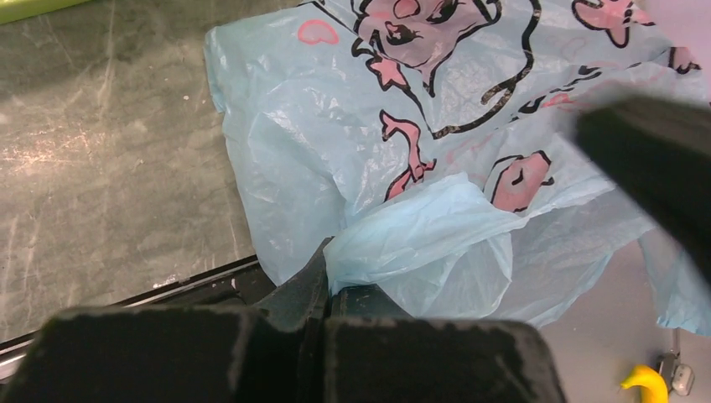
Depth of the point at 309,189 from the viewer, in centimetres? around 21.3 centimetres
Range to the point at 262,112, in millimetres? around 205 millimetres
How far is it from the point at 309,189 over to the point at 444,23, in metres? around 0.156 metres
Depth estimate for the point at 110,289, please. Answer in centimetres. around 22.3 centimetres
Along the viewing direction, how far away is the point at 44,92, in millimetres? around 201 millimetres
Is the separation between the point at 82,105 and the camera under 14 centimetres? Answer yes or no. no
